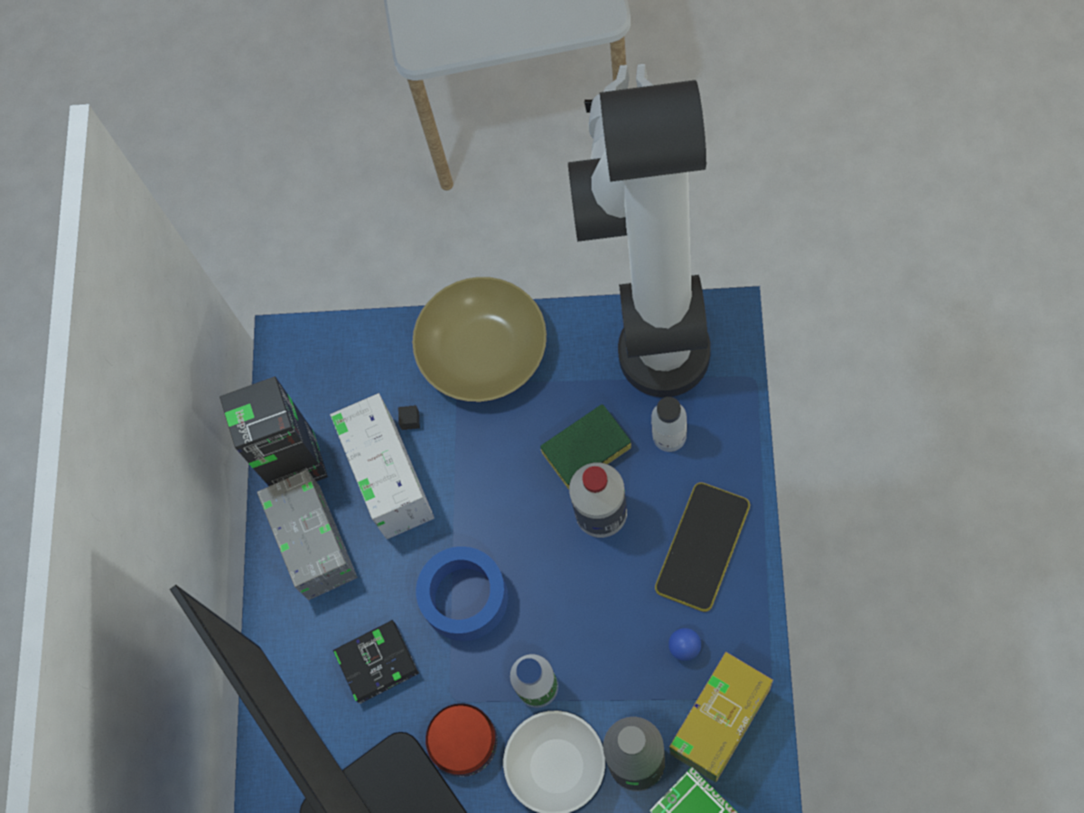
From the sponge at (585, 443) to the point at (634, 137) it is 0.5 m.
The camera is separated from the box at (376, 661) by 1.9 m.
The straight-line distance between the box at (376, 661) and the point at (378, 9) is 1.9 m.
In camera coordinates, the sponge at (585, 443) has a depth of 2.0 m.
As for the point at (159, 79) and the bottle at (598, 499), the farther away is the point at (159, 79).
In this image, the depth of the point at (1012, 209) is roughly 3.1 m.
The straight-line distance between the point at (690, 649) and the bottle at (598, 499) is 0.2 m.
